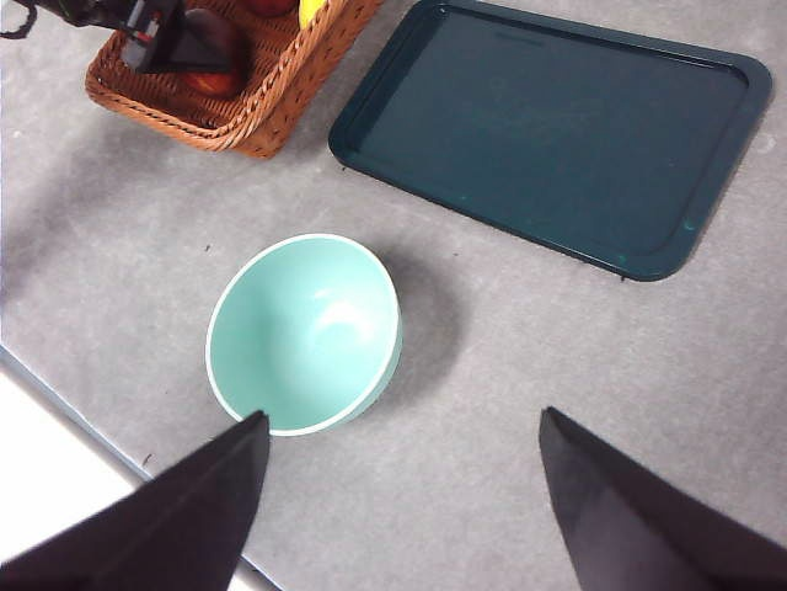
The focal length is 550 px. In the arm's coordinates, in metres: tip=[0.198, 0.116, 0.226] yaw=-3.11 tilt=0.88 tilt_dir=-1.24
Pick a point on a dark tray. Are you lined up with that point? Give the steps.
Dark tray: pixel (553, 137)
Where the gripper would land, going straight down: (529, 512)
Gap right in the image: about 0.039 m
Gap up in the image: about 0.231 m
Image right, in the arm's axes = (cos(yaw), sin(yaw)) = (cos(-3.11), sin(-3.11)) = (-1.000, -0.032)
Image up, in the arm's axes = (-sin(yaw), cos(yaw)) = (0.032, -1.000)
Move = gap right * image right + gap up * image up = 0.039 * (-1.000, -0.032) + 0.231 * (0.032, -1.000) = (-0.032, -0.232) m
Target = tip + move = (0.198, 0.116) + (-0.032, -0.232) = (0.166, -0.116) m
Distance to move = sqrt((-0.032)^2 + (-0.232)^2) = 0.234 m
Lined up (within 0.02 m)? 0.234 >= 0.02, so no
